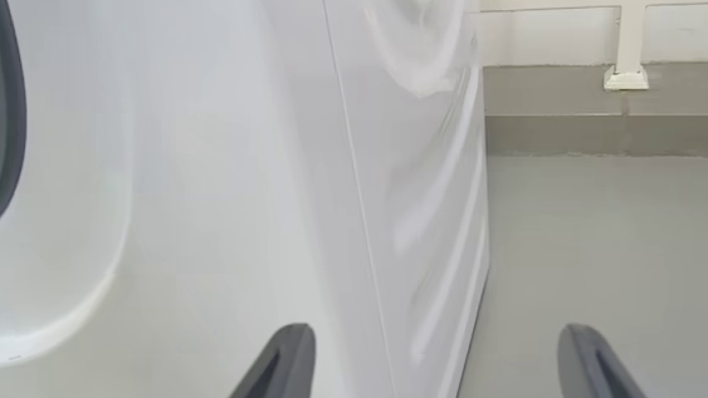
Depth to the washing machine at <215, 107>, please. [centimeters]
Answer: 23.6 centimeters
The surface at <519, 132>: less than 200 centimeters from camera? Answer yes or no.
Answer: Yes
How far away from the viewer does the surface at <625, 75> sit in centimeters?
Answer: 90.4 centimeters
Which lies at the greater depth: the surface at <548, 129> or the surface at <44, 59>?
Answer: The surface at <548, 129>
The washing machine at <215, 107> to the surface at <506, 381>, how far in centimeters?
Answer: 43.6 centimeters
